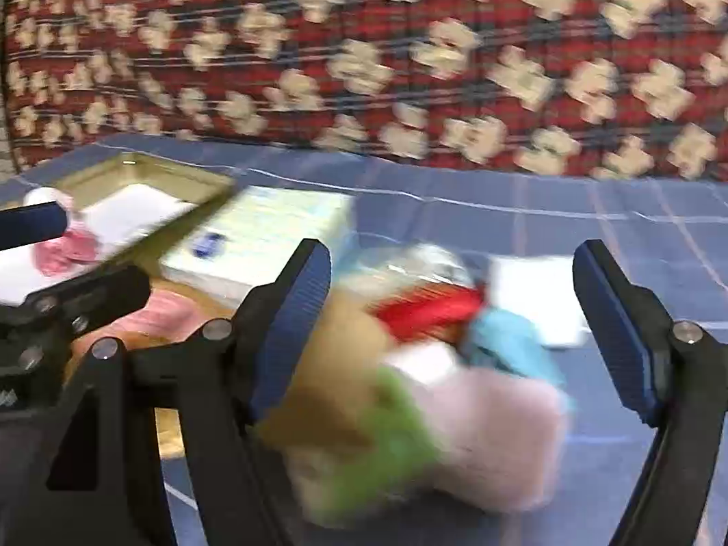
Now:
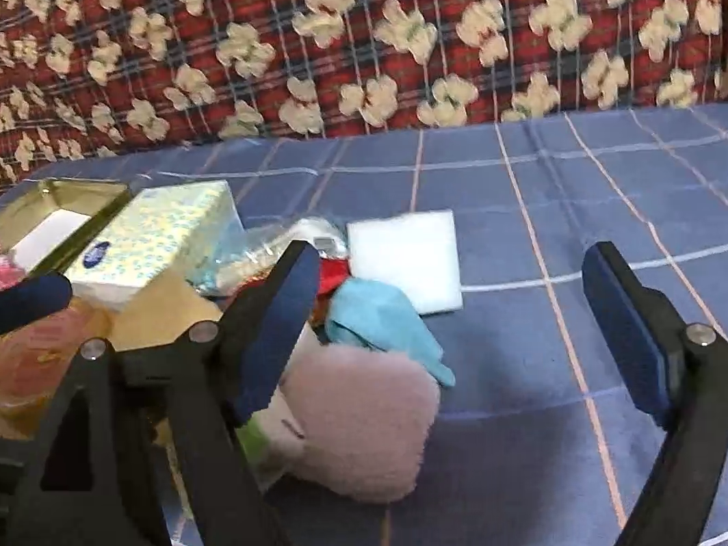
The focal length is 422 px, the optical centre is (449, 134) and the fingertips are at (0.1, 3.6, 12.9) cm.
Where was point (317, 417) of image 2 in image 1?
[466, 432]
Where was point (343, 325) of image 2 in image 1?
[489, 351]
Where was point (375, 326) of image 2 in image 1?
[517, 354]
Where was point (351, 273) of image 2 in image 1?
[490, 303]
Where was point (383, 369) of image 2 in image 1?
[522, 393]
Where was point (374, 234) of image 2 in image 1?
[514, 270]
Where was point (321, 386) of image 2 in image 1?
[469, 405]
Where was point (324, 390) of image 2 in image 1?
[472, 408]
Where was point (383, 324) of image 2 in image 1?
[523, 353]
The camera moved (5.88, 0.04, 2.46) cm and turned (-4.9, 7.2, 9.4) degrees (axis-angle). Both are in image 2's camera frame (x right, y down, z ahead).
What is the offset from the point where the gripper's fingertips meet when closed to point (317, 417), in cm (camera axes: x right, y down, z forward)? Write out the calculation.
Same point in image 1: (466, 432)
Lens distortion: too large to triangulate
Depth ≈ 13.1 cm
Right of the camera ≈ -5.1 cm
Down from the camera ≈ 11.0 cm
From the fingertips = (right, down, depth) - fingertips = (-5.1, 11.0, 13.1) - (0.1, 3.6, 12.9) = (-5.2, 7.4, 0.2) cm
Between the fingers? no
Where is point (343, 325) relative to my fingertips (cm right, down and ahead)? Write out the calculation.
Same point in image 1: (489, 351)
Lens distortion: too large to triangulate
Depth ≈ 17.8 cm
Right of the camera ≈ -5.0 cm
Down from the camera ≈ 8.9 cm
From the fingertips = (right, down, depth) - fingertips = (-5.0, 8.9, 17.8) - (0.1, 3.6, 12.9) = (-5.1, 5.3, 4.9) cm
Between the fingers? no
